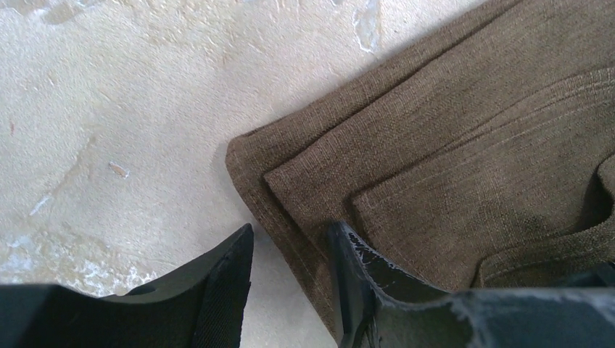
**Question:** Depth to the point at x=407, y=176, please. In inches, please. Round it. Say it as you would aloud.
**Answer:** Six inches.

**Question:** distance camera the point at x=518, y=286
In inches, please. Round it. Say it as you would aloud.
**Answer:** Seven inches.

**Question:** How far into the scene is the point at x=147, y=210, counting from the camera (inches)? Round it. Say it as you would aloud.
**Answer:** Six inches.

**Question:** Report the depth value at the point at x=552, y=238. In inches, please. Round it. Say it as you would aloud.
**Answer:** Seven inches.

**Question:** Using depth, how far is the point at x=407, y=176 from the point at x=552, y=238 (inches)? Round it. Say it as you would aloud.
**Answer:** Four inches.

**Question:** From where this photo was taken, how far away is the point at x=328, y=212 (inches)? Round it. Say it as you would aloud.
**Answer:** Six inches.

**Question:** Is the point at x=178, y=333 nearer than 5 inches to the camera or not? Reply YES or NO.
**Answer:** YES.

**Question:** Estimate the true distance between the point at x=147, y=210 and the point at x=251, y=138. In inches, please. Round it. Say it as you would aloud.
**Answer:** Two inches.

